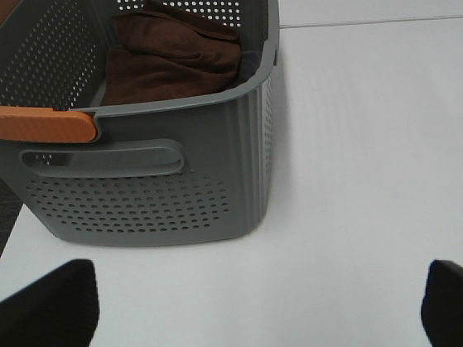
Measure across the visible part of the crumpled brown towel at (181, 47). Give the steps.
Physical span ≈ 16.9 cm
Endpoints: (107, 54), (239, 42)
Span in the image = √((239 − 107)² + (54 − 42)²) = 133 px
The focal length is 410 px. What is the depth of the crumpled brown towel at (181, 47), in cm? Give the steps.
Depth = focal length × physical span ÷ span in the image = 410 × 16.9 ÷ 133 = 52.1 cm
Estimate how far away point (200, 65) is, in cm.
49.4
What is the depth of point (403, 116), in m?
0.479
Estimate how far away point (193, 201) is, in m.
0.328
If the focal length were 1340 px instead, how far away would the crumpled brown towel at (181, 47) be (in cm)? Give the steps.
Depth = focal length × physical span ÷ span in the image = 1340 × 16.9 ÷ 133 = 170.3 cm
